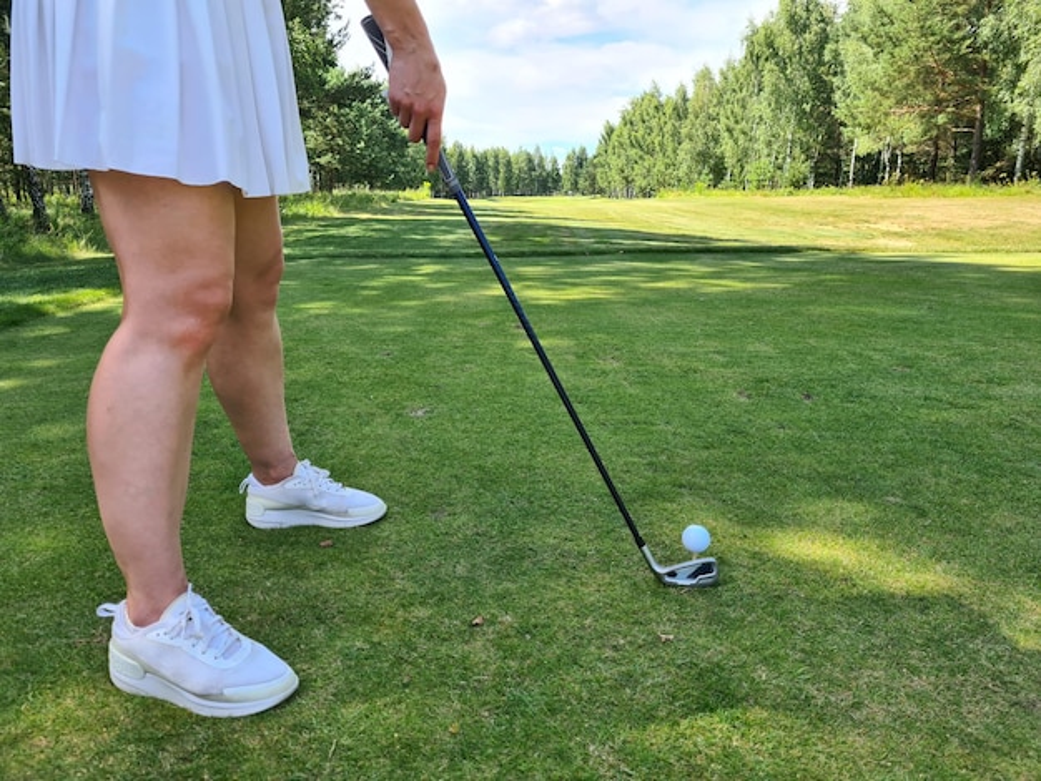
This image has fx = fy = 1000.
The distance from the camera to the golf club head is 4.6 feet.
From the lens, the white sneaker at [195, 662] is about 3.9 feet away.
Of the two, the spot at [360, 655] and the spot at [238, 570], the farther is the spot at [238, 570].
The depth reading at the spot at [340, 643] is 4.2 feet.
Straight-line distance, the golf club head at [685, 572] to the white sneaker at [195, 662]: 2.2 feet.
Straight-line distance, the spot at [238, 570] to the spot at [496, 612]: 1.3 feet.
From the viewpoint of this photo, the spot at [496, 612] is 4.4 feet away.
